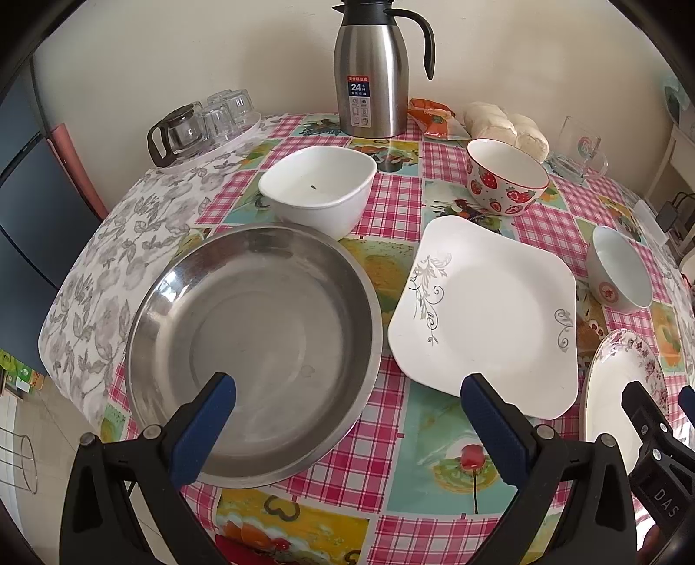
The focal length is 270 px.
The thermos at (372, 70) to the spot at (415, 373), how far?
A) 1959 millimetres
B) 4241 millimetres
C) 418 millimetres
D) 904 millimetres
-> C) 418 millimetres
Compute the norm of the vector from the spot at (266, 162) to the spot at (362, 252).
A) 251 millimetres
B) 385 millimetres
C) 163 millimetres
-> A) 251 millimetres
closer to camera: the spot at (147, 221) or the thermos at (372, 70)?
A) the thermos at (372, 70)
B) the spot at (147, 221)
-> A) the thermos at (372, 70)
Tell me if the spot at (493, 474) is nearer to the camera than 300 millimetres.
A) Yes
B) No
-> A) Yes
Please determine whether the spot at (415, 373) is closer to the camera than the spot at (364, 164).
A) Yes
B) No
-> A) Yes
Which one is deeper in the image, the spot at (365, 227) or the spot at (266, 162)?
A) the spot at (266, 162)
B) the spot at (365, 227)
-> A) the spot at (266, 162)
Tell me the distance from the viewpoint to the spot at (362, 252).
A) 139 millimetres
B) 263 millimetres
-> B) 263 millimetres
